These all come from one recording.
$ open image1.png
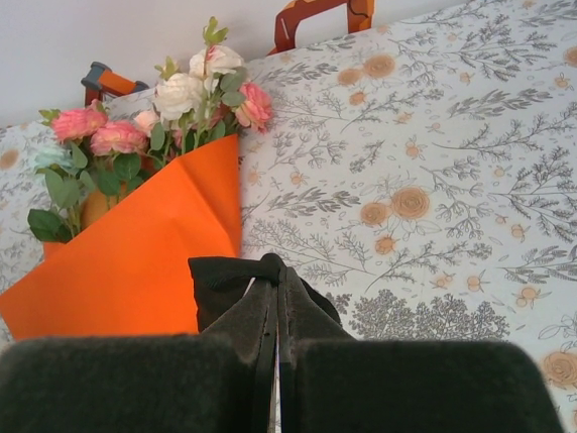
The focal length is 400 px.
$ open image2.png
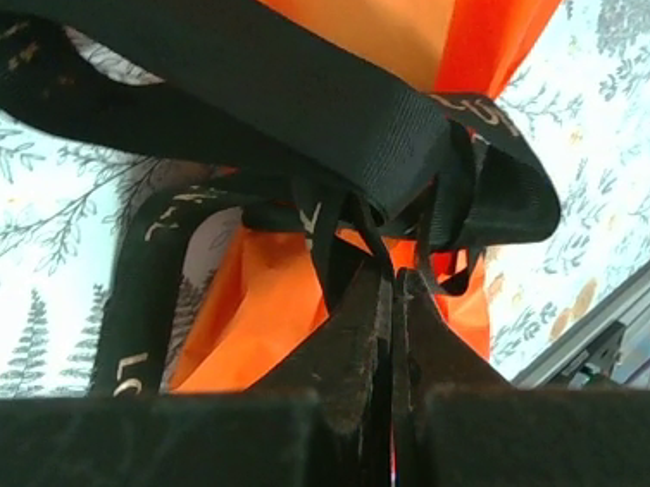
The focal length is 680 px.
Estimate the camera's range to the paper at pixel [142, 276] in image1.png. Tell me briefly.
Close to 443 millimetres.

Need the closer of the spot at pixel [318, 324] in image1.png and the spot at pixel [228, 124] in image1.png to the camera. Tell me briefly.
The spot at pixel [318, 324] in image1.png is nearer.

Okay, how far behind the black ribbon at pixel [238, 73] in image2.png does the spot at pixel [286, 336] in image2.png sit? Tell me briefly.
That's about 67 millimetres.

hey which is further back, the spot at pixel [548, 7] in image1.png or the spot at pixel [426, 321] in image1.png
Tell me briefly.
The spot at pixel [548, 7] in image1.png is deeper.

